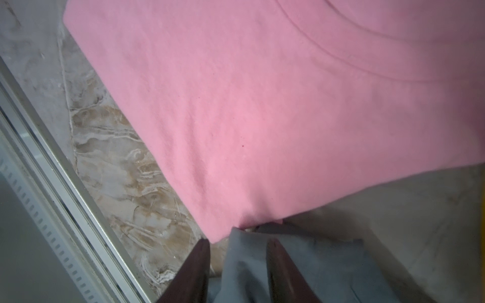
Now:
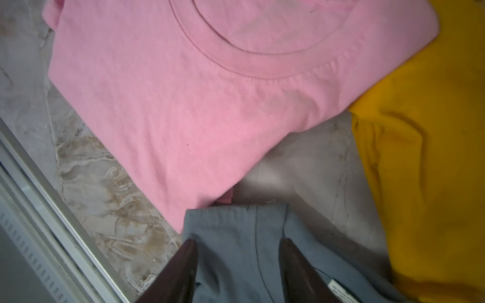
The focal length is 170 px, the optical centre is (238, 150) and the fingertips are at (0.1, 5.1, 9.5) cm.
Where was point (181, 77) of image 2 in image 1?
[251, 52]
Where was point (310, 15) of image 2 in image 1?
out of view
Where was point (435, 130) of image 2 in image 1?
out of view
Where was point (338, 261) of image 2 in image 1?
out of view
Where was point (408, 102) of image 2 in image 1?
out of view
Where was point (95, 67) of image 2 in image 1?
[128, 19]
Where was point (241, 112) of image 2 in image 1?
[338, 122]
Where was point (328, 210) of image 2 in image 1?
[407, 257]
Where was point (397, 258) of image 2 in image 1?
out of view
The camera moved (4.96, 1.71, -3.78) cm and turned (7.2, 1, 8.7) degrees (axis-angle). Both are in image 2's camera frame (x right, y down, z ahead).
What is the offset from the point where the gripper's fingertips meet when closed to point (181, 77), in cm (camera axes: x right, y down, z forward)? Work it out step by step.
Match in image 1: (251, 52)
Lens distortion: small
With the camera's turn undone = (251, 52) rotated by (-7.2, -1, -8.7) degrees = (235, 78)
Disparity in x = 235 − 181 = 54 px
Pixels from centre = 235 − 238 = -3 px
Depth = (focal length × move right − pixels from centre × move ahead) ÷ disparity = (170 × 4.96 − (-3) × (-3.78)) ÷ 54 = (843.2 − 11.34) ÷ 54 = 831.86 ÷ 54 = 15.4 cm
Right of the camera ≈ -5.2 cm
Down from the camera ≈ -6.2 cm
Offset = (right, down, depth) − fingertips = (-5.2, -6.2, 15.4) − (0.1, 5.1, 9.5) = (-5.3, -11.3, 5.9) cm
If I closed now, would that point be between the fingertips? no
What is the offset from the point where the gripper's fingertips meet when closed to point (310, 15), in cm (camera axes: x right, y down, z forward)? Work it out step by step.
Match in image 1: out of view, so can't triangulate
Estimated depth ≈ 12.5 cm
Right of the camera ≈ 5.3 cm
Down from the camera ≈ -9.3 cm
Offset = (right, down, depth) − fingertips = (5.3, -9.3, 12.5) − (0.1, 5.1, 9.5) = (5.2, -14.4, 3.0) cm
If I closed now, would that point be between the fingertips? no
